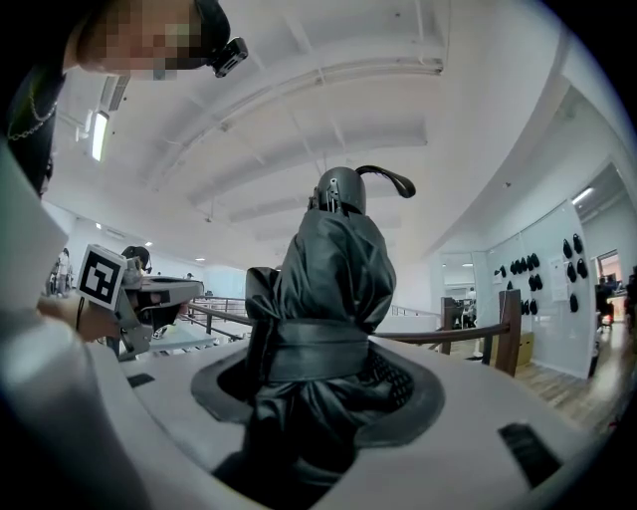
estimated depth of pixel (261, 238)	5.51 m
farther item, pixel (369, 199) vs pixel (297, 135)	Pixel (369, 199)
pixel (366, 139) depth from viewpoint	1.98 m
